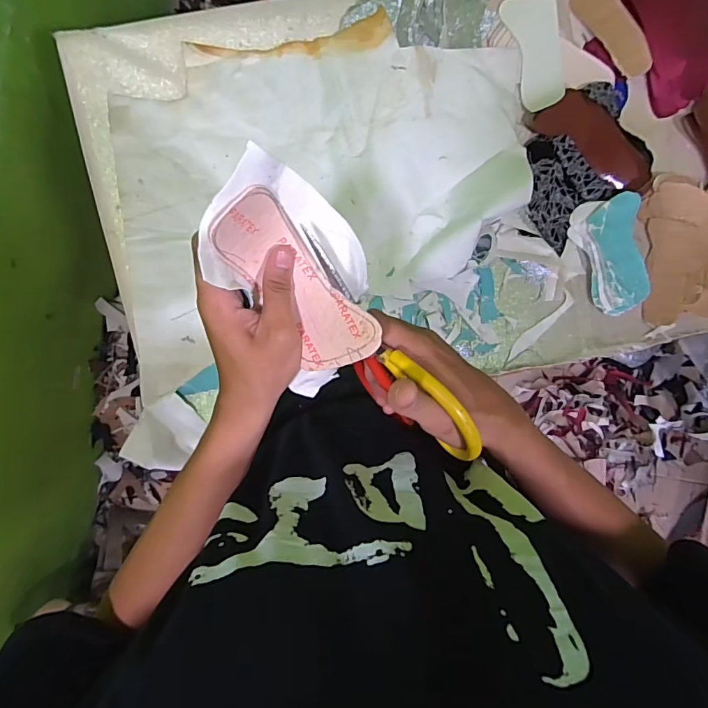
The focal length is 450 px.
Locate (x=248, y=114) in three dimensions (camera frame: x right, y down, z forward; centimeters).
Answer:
(-15.2, -34.8, 64.8)

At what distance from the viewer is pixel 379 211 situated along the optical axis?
0.67 m

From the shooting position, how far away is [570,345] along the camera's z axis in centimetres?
73.6

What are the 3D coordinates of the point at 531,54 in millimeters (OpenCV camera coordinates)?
(258, -434, 649)

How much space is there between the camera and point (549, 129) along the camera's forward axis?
0.67 m

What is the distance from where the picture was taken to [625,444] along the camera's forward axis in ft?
5.11

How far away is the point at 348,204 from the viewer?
666mm

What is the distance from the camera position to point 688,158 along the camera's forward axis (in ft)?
2.31

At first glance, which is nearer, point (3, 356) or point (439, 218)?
point (439, 218)

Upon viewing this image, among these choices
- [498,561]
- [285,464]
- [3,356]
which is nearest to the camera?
[498,561]

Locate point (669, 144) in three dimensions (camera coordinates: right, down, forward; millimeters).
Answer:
(496, -329, 701)

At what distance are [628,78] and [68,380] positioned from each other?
132.0cm

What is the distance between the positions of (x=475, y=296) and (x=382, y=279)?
15.1 centimetres

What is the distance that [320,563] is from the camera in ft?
0.82

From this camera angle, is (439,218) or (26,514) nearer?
(439,218)

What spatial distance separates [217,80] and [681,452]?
181.9 centimetres

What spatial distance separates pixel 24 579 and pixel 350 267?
131.6cm

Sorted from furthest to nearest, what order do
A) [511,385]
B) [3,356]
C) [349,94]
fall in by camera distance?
[511,385] > [3,356] > [349,94]

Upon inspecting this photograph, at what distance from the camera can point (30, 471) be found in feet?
3.49

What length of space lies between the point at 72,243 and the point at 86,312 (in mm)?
202

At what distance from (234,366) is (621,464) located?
1667 mm

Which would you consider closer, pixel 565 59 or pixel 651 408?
pixel 565 59

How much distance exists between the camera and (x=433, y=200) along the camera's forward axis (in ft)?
2.21
